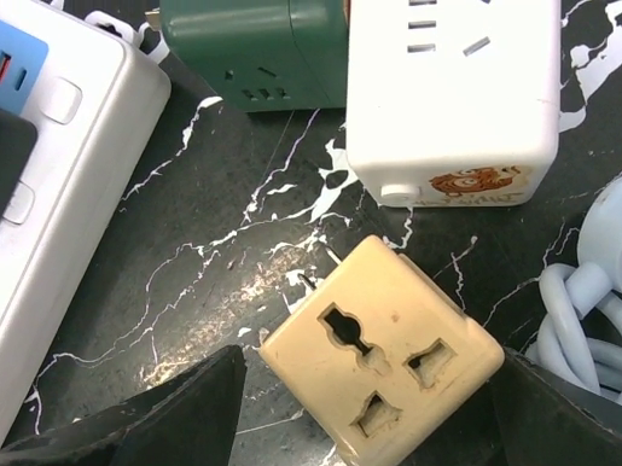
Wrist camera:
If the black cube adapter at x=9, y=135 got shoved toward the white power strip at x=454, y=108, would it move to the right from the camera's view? yes
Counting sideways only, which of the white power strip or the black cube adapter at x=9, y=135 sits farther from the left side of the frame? the white power strip
